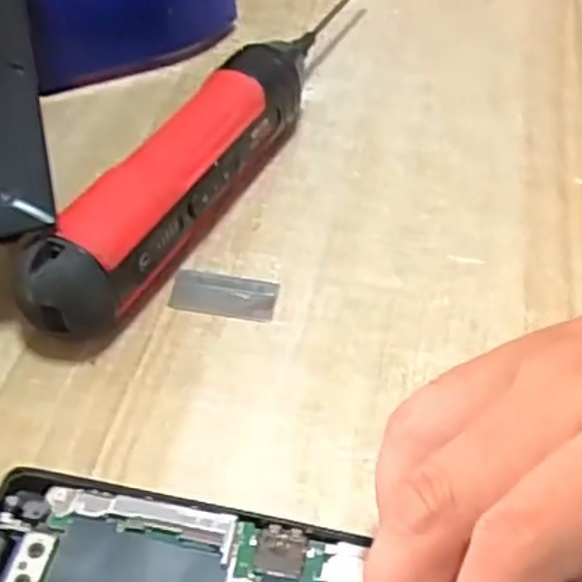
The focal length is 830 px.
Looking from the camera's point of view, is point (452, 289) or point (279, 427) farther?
point (452, 289)

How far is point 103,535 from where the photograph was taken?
0.738 ft

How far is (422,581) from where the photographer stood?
17.9 centimetres

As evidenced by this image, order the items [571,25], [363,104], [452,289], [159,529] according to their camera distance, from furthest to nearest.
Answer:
[571,25]
[363,104]
[452,289]
[159,529]

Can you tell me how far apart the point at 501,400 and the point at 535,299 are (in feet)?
0.441

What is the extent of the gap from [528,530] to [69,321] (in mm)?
166

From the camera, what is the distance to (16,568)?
215 millimetres

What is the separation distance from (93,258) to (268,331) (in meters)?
0.067

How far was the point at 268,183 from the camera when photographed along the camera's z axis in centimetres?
35.6

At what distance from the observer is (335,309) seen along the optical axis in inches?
12.09

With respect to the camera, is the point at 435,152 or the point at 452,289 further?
the point at 435,152

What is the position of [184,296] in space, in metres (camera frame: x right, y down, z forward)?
(-0.039, 0.002, 0.307)

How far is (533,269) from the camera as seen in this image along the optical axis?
326 millimetres

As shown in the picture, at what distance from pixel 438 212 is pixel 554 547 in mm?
205

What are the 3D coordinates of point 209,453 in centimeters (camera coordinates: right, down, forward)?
(-2.6, 5.2, 26.3)

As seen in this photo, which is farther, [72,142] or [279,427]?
[72,142]

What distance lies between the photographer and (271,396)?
279 mm

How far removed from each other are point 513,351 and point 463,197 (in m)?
0.157

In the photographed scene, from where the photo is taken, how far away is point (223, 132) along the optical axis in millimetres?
320

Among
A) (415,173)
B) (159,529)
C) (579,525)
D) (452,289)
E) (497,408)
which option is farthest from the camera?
(415,173)

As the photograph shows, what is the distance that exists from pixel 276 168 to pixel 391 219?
5.8 centimetres

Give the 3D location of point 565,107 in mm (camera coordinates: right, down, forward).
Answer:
(134, -89, 408)

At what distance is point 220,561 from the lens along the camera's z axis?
22.1 cm
